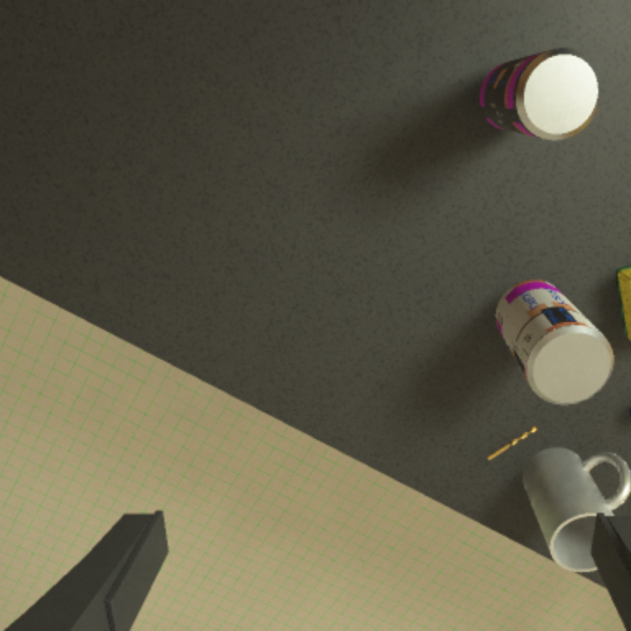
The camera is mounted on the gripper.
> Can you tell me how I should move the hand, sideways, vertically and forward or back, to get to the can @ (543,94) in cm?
Right 9.7 cm, up 9.7 cm and forward 26.9 cm.
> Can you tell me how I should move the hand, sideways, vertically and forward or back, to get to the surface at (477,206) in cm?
Right 8.2 cm, up 0.9 cm and forward 40.5 cm.
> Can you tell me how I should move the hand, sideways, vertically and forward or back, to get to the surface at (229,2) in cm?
Left 11.9 cm, up 16.7 cm and forward 39.8 cm.
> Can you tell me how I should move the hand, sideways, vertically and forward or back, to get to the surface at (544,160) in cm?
Right 13.8 cm, up 4.8 cm and forward 40.6 cm.
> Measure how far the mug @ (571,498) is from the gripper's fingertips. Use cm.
44.7 cm.
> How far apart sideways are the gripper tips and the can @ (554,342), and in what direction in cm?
Right 12.5 cm.
